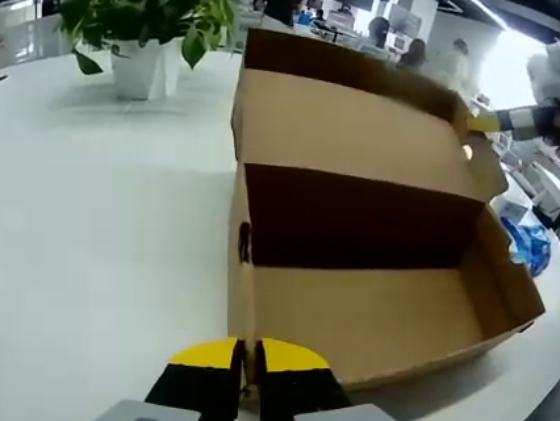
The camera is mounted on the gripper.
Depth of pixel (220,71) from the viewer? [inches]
27.2
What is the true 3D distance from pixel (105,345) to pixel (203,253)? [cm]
12.2
